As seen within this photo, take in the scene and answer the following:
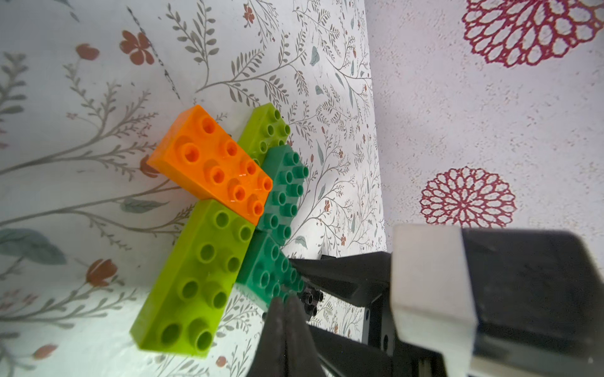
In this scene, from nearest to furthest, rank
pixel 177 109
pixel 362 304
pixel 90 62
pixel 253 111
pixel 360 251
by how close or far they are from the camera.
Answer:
pixel 90 62 < pixel 177 109 < pixel 362 304 < pixel 253 111 < pixel 360 251

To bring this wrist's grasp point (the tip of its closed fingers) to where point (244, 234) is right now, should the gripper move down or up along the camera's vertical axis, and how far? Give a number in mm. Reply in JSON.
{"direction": "up", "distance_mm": 25}

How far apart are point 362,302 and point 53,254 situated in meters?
0.172

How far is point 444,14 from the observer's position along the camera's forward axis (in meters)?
0.435

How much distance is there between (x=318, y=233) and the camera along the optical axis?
0.262m

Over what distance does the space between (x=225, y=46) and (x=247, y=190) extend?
0.346ft

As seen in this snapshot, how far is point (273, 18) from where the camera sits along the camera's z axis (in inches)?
8.06

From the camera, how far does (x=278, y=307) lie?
0.083 meters

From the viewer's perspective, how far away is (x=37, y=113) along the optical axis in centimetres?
8.3

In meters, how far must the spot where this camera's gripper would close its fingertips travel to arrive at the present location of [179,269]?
0.052

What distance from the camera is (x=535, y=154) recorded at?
410 millimetres

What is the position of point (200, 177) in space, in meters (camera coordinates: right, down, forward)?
(-0.042, -0.004, 0.102)

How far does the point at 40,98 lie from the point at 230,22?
4.95 inches

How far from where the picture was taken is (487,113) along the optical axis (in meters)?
0.435

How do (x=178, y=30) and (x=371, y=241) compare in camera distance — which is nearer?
(x=178, y=30)

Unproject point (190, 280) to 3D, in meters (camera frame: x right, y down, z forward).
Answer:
(-0.045, 0.041, 0.098)

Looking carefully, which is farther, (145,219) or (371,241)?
(371,241)

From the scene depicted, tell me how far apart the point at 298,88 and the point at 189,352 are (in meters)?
0.228

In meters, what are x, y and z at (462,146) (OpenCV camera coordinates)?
(0.393, -0.084, 0.471)

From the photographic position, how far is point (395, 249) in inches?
2.91

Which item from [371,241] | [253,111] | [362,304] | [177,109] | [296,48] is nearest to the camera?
[177,109]

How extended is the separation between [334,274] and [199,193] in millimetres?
104

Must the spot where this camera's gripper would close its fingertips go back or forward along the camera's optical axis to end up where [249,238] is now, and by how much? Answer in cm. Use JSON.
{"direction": "forward", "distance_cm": 2.5}

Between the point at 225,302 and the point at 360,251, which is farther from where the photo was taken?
the point at 360,251

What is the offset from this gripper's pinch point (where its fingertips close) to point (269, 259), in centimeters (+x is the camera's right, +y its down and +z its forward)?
(-1.2, -0.7, 3.8)

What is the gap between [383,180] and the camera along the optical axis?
58.3 cm
